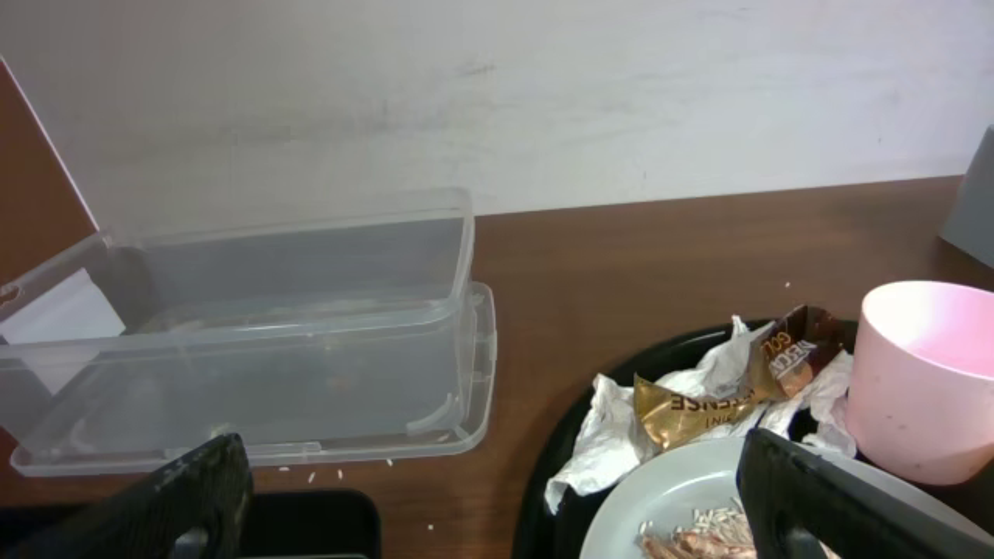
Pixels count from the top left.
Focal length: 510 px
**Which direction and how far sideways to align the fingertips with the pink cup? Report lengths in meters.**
0.203 m right

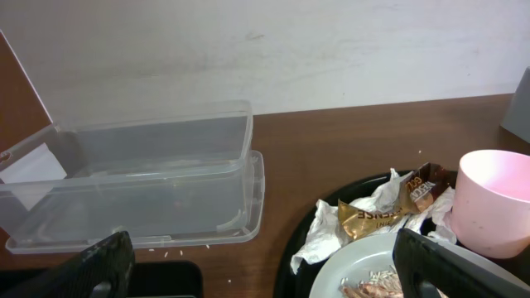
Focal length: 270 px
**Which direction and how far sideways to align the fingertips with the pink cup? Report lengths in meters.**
0.202 m right

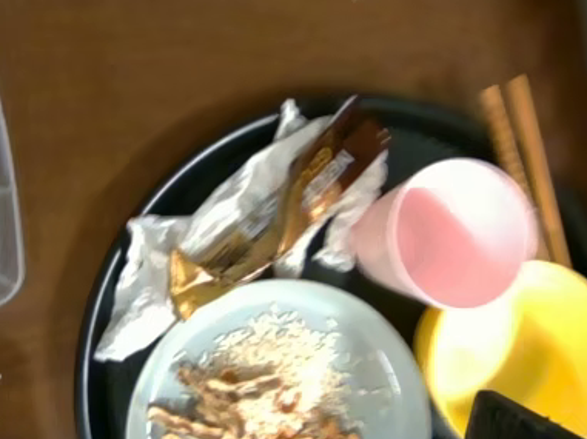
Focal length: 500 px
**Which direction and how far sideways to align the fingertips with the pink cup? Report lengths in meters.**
0.129 m right

